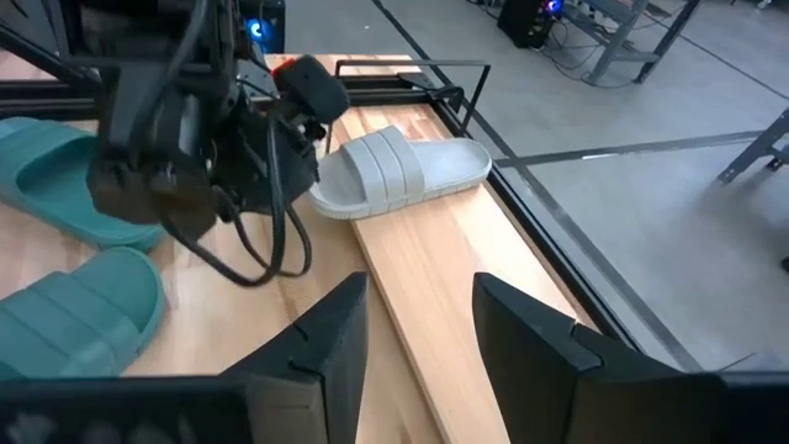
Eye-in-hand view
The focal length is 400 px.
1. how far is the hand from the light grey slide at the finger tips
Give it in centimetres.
34.8 cm.
